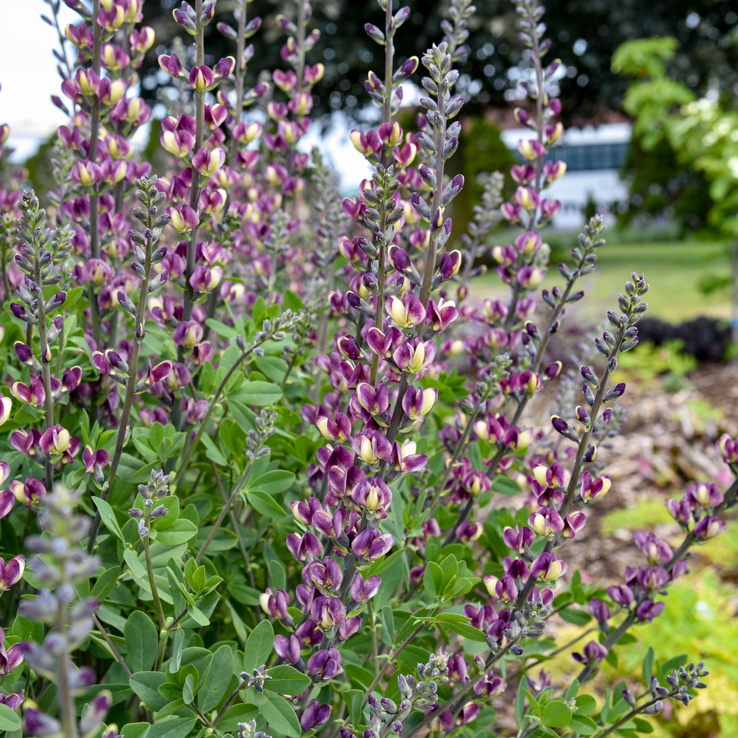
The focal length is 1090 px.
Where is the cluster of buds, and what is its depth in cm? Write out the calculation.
Pixel: (670, 691)
Endpoints: (629, 706), (708, 671)
Size in pixels = √((708 - 629)² + (706 - 671)²) = 86 px
Actual size ≈ 5.5 cm
Depth = focal length · actual size / size in pixels = 1090 · 5.5 / 86 = 69.7 cm
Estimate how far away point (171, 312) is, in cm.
75.4
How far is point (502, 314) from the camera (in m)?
0.881
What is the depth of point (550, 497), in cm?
68.7
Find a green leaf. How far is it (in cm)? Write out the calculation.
Pixel: (216, 680)
Endpoints: (204, 711), (229, 646)
Size in pixels = √((229 - 204)² + (711 - 646)²) = 70 px
Actual size ≈ 4.1 cm
Depth = focal length · actual size / size in pixels = 1090 · 4.1 / 70 = 63.8 cm
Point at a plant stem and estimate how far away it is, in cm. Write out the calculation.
Pixel: (128, 397)
Endpoints: (90, 550), (149, 220)
Size in pixels = √((149 - 90)² + (550 - 220)²) = 335 px
Actual size ≈ 19.8 cm
Depth = focal length · actual size / size in pixels = 1090 · 19.8 / 335 = 64.4 cm
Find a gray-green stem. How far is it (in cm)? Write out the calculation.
Pixel: (224, 512)
Endpoints: (196, 563), (252, 461)
Size in pixels = √((252 - 196)² + (563 - 461)²) = 116 px
Actual size ≈ 7.1 cm
Depth = focal length · actual size / size in pixels = 1090 · 7.1 / 116 = 66.7 cm
